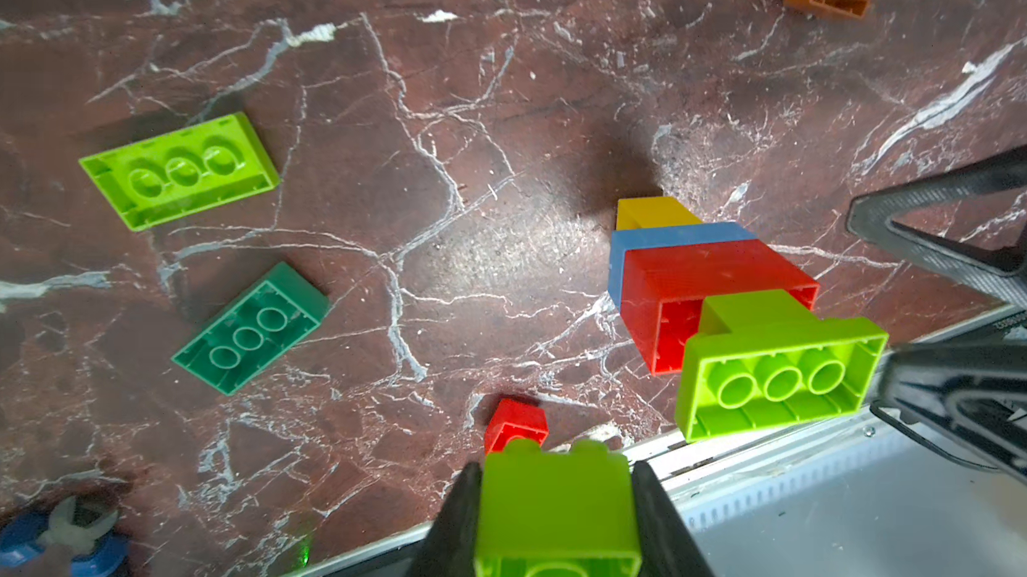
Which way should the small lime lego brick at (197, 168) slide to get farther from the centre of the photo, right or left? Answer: left
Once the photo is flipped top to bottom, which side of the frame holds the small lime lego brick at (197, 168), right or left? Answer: left
